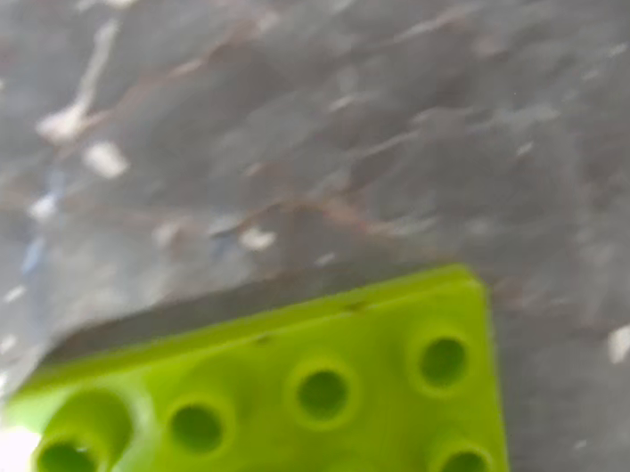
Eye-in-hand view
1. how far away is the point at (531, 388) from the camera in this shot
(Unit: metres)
Approx. 0.092 metres
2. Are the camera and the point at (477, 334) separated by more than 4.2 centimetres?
Yes
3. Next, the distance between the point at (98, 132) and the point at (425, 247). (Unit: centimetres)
Approx. 4.5 centimetres
